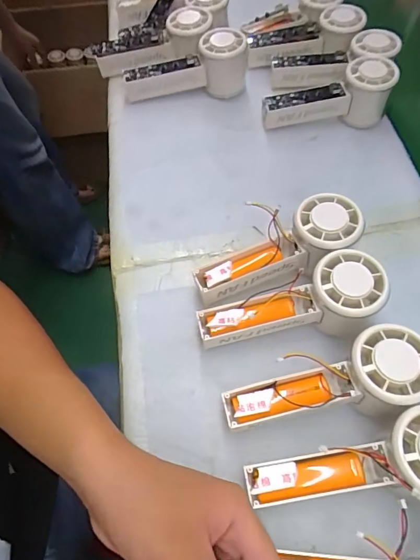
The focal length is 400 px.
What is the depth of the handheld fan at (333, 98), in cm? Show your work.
Edge pixels: (262, 99), (389, 97)
Physical span ≈ 15.1 cm
Span in pixels = √((389 − 262)² + (99 − 97)²) = 127 px
Distance from the camera = focal length × physical span ÷ span in pixels = 400 × 15.1 ÷ 127 = 47.6 cm
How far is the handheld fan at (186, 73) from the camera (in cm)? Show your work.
Edge pixels: (124, 72), (247, 66)
Physical span ≈ 15.2 cm
Span in pixels = √((247 − 124)² + (72 − 66)²) = 123 px
Distance from the camera = focal length × physical span ÷ span in pixels = 400 × 15.2 ÷ 123 = 49.4 cm
